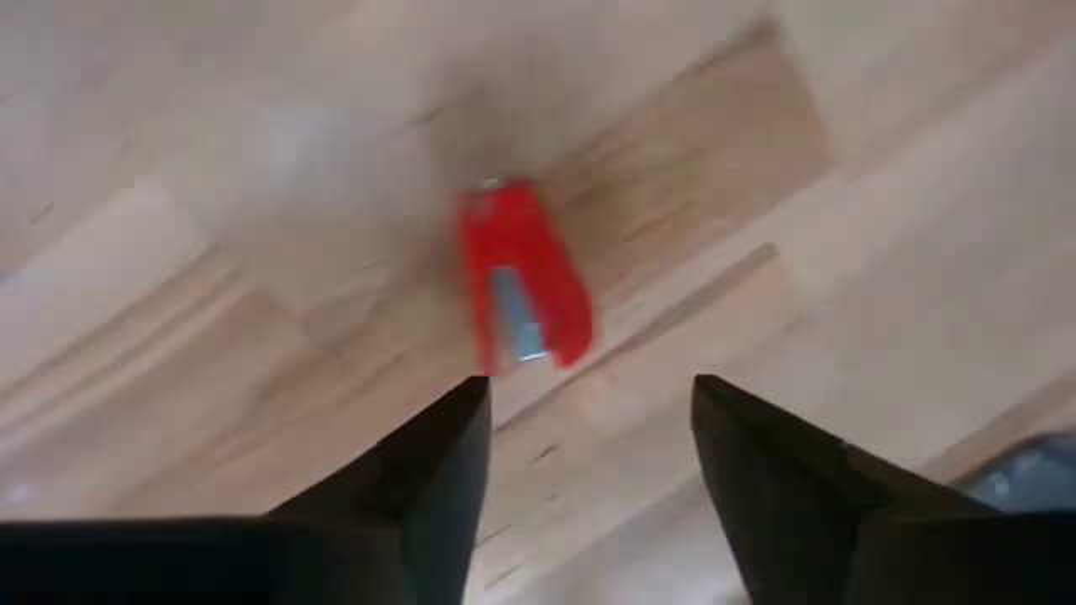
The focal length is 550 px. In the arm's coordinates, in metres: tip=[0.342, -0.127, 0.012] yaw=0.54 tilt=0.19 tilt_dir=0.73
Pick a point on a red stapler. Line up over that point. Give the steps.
Red stapler: pixel (522, 276)
Going straight down, the gripper lands at: (573, 349)
Offset right in the image ≈ -0.015 m
Offset up in the image ≈ 0.024 m
Image right, in the arm's axes = (cos(yaw), sin(yaw)) = (cos(0.54), sin(0.54)) = (0.858, 0.514)
Image up, in the arm's axes = (-sin(yaw), cos(yaw)) = (-0.514, 0.858)
Move = offset right * image right + offset up * image up = -0.015 * (0.858, 0.514) + 0.024 * (-0.514, 0.858) = (-0.025, 0.013) m
Target = tip + move = (0.342, -0.127) + (-0.025, 0.013) = (0.317, -0.114) m
Length of the move = sqrt((-0.025)^2 + 0.013^2) = 0.028 m
Already lined up (within 0.02 m)? 0.028 >= 0.02, so no
